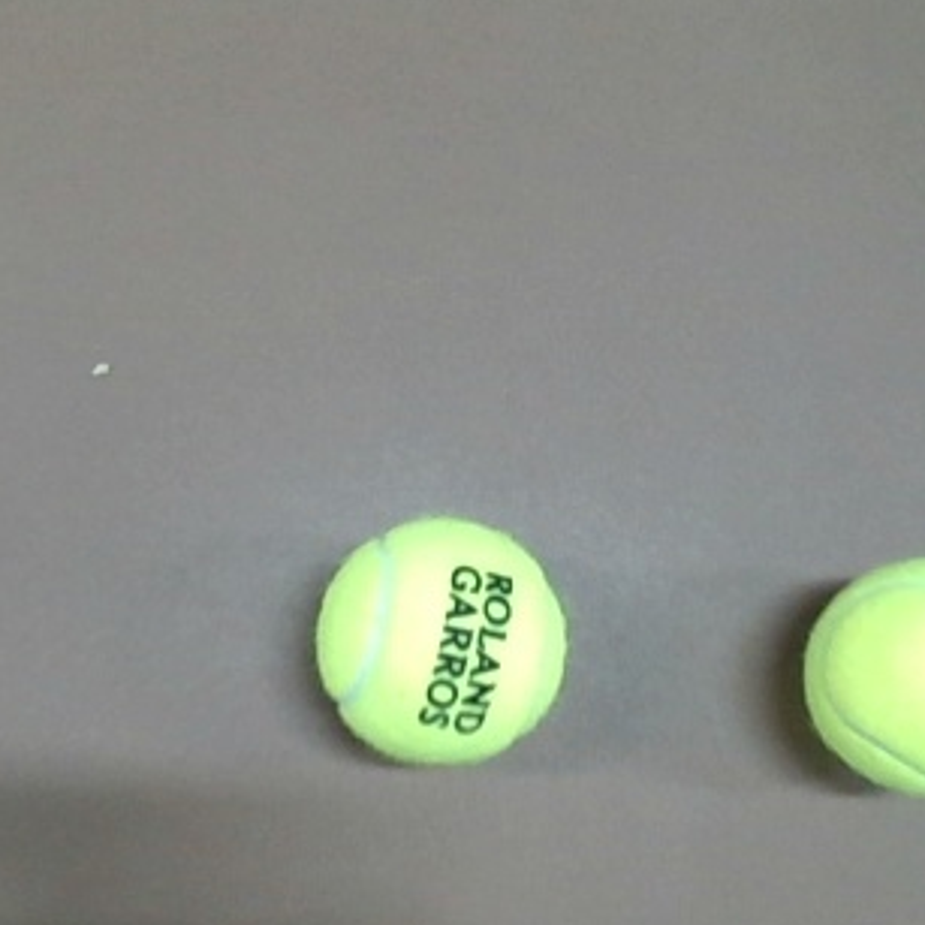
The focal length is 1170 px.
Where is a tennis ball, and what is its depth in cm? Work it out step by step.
Position in the image: (438, 631)
Edge pixels: (385, 533), (495, 752)
Apparent size = sqrt((495 - 385)^2 + (752 - 533)^2) = 245 px
Real size: about 6.5 cm
Distance from the camera = focal length * real size / apparent size = 1170 * 6.5 / 245 = 31.0 cm
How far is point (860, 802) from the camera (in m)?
0.360
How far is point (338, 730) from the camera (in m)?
0.351
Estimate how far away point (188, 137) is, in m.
0.369
